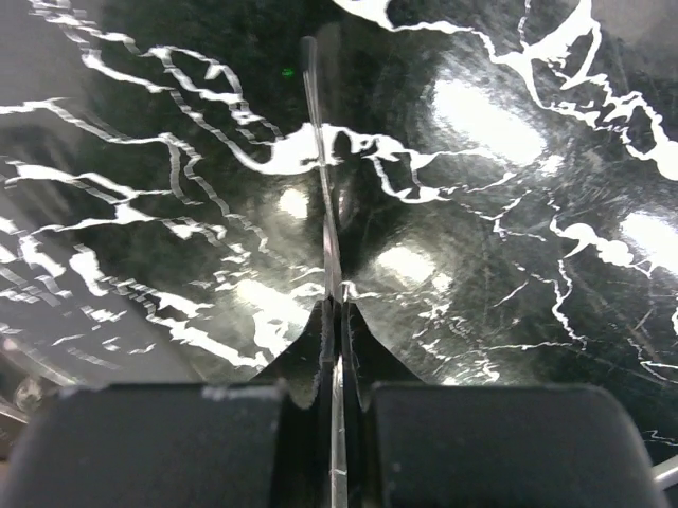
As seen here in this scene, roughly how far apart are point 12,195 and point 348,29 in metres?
0.134

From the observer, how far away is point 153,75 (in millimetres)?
124

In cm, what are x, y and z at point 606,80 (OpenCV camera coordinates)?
(7.5, -5.0, 11.6)

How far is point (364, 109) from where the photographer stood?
12.5 cm

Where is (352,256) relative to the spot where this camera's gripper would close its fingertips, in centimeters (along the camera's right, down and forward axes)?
(0.5, -2.0, 0.5)

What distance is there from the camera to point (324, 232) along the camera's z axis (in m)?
0.148

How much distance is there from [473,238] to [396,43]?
6.9 cm

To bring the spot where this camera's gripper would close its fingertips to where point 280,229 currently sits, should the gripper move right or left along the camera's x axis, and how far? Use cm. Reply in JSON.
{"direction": "left", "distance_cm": 2.1}

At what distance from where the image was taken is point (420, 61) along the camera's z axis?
11.7cm

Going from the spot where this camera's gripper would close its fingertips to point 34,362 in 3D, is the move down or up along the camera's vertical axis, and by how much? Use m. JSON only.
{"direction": "down", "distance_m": 0.031}

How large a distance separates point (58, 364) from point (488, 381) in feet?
0.670

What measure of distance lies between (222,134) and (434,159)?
0.068m

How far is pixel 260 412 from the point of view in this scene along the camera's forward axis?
33 mm

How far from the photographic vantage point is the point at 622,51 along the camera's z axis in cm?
11.2

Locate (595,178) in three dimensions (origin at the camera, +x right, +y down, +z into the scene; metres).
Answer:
(0.081, -0.026, 0.132)

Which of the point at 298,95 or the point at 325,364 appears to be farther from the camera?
the point at 298,95

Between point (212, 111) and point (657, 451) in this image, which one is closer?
point (212, 111)

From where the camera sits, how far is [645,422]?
0.194 metres

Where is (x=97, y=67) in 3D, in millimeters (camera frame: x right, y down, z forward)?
(-74, -58, 124)

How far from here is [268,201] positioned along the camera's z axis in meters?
0.144

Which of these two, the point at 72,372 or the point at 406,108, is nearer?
the point at 406,108

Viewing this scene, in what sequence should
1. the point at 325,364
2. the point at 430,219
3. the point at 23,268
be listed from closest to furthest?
the point at 325,364 → the point at 430,219 → the point at 23,268

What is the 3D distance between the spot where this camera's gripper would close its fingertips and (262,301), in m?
0.037

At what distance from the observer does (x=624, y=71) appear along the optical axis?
115 millimetres

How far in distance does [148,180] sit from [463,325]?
131 mm

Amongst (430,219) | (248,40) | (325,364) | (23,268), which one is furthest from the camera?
(23,268)
